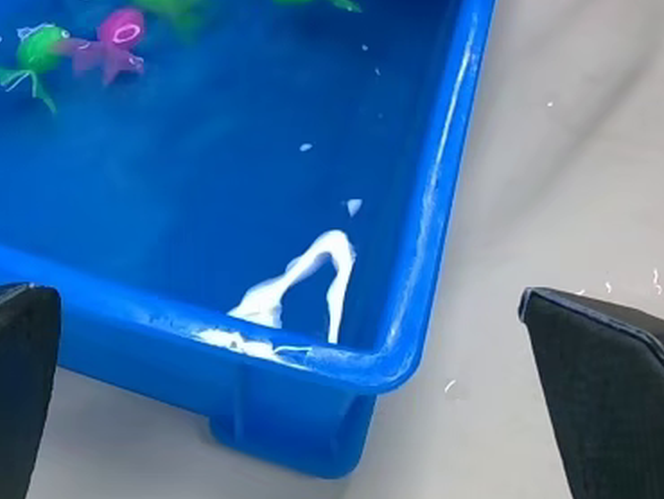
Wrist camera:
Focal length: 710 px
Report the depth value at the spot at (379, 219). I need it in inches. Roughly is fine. 10 inches
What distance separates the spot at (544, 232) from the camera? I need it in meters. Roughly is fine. 0.28 meters
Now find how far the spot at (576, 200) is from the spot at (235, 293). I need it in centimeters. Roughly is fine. 15 centimeters
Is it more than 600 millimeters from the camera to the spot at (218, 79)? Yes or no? No
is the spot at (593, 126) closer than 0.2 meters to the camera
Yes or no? No
